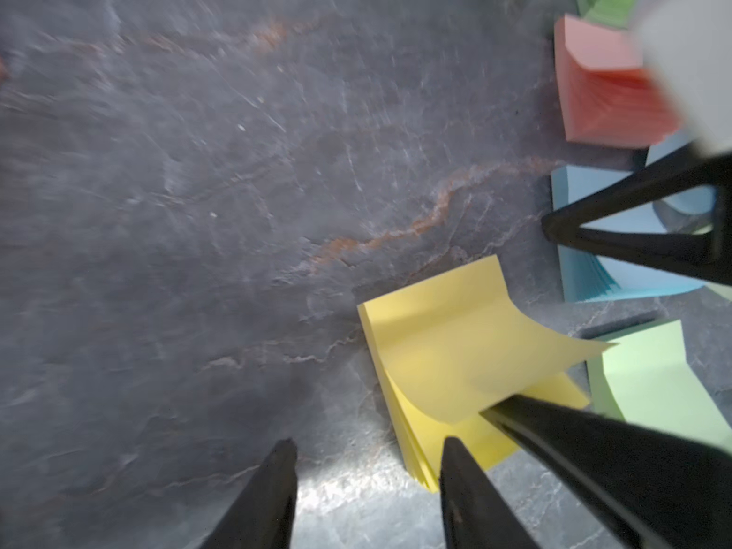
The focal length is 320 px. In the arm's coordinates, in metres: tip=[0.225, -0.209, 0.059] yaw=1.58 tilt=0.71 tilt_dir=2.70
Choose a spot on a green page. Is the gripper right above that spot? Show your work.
Green page: pixel (650, 392)
Going straight down, the gripper lands at: (326, 419)
Gap right in the picture: about 0.185 m
Gap up in the picture: about 0.001 m
Picture right, in the arm's axes = (cos(yaw), sin(yaw)) = (cos(1.58), sin(1.58)) = (-0.009, 1.000)
Picture up, in the arm's axes = (-sin(yaw), cos(yaw)) = (-1.000, -0.009)
Move = gap right * picture right + gap up * picture up = 0.185 * (-0.009, 1.000) + 0.001 * (-1.000, -0.009) = (-0.003, 0.185) m
Goal = tip + move = (0.225, -0.209) + (-0.003, 0.185) = (0.222, -0.024) m
Distance to move = sqrt((-0.003)^2 + 0.185^2) = 0.185 m
Lined up (within 0.02 m)? 0.185 >= 0.02, so no
